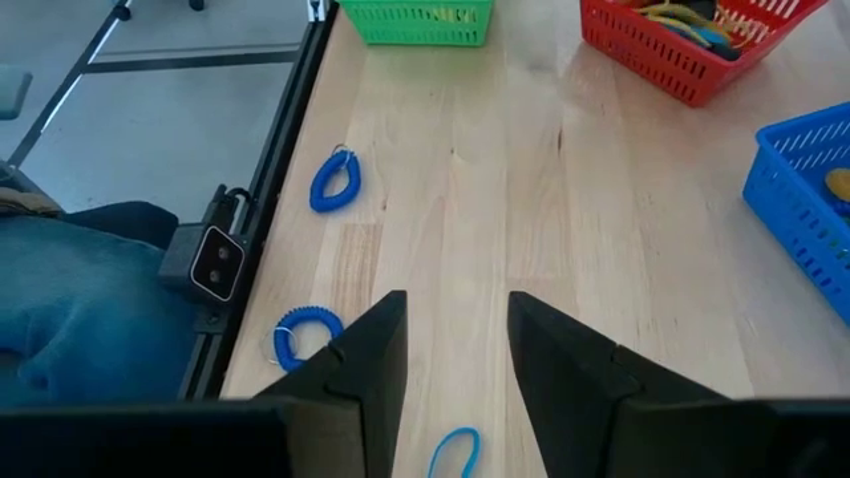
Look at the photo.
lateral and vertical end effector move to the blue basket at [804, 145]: right by 0.239 m, up by 0.013 m
